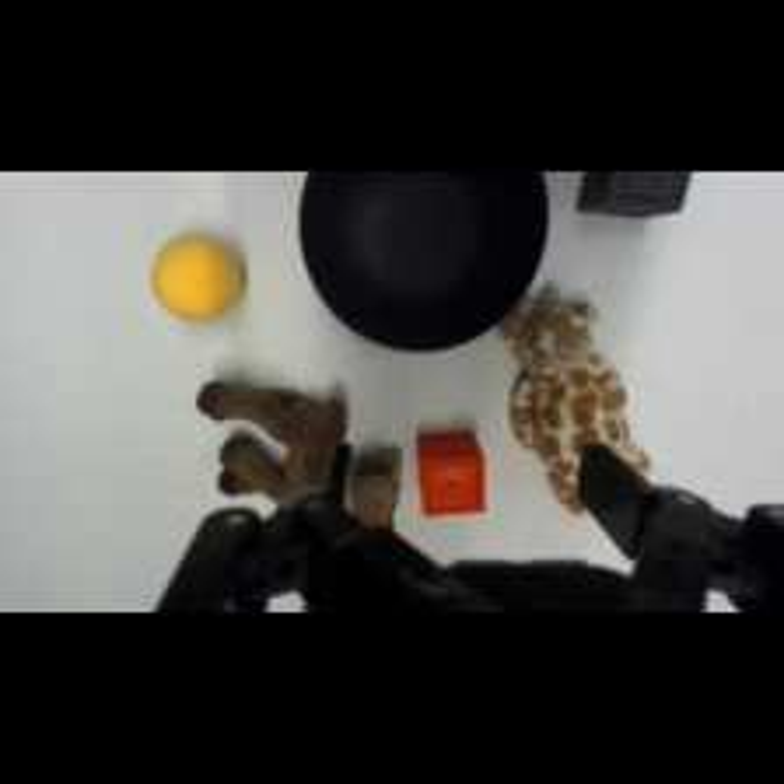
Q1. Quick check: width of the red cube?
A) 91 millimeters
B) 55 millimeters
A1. B

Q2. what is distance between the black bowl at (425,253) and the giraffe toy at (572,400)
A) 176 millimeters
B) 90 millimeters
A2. A

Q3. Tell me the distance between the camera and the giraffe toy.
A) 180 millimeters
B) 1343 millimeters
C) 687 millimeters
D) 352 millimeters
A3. D

